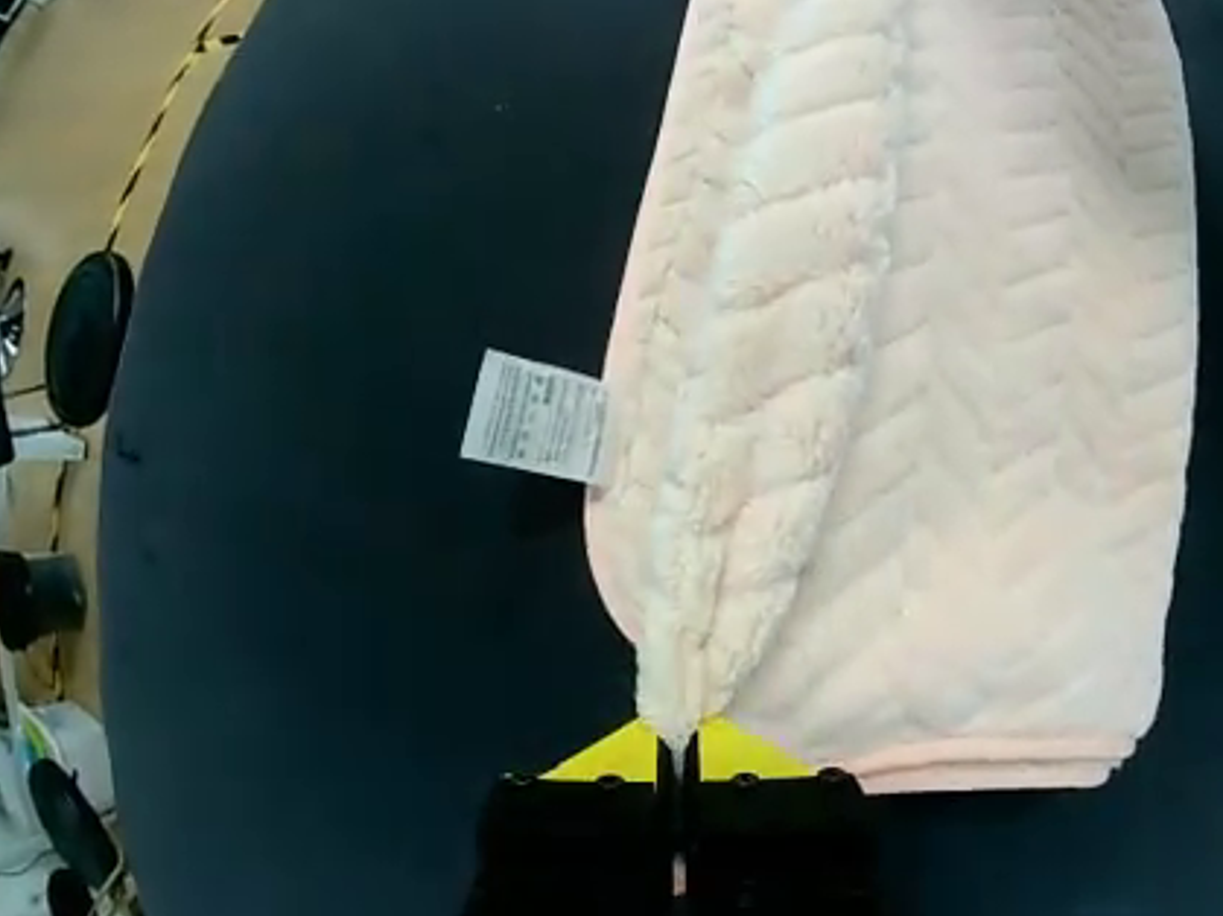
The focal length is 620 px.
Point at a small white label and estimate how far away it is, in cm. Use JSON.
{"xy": [535, 415], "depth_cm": 17.4}
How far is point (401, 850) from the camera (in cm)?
19.6
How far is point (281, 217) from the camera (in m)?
0.198
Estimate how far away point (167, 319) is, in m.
0.204
